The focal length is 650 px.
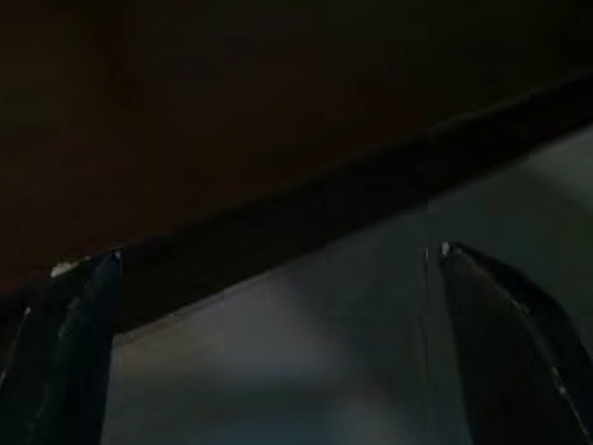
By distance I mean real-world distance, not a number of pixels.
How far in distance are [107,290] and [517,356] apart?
0.058 meters

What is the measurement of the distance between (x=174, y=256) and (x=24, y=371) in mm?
246

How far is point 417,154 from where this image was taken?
36.6cm

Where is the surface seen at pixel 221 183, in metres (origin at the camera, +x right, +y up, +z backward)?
(-0.036, 0.019, -0.326)

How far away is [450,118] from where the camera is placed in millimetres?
370

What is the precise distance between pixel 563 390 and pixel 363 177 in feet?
0.919

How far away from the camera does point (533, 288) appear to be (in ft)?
0.311

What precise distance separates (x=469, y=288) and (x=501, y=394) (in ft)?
0.058

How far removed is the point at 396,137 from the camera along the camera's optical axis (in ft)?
1.166

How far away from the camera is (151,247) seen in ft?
0.998

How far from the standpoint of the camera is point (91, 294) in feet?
0.297

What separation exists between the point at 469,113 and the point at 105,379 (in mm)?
314

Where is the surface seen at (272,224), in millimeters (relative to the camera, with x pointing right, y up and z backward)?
(-12, -1, -342)

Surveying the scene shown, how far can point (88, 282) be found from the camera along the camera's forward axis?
3.67 inches

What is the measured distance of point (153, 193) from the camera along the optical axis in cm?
32.0

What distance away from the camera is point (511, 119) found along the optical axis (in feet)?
1.274

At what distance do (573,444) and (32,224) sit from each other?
0.272m

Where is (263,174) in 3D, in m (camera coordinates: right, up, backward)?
(-0.016, 0.024, -0.331)
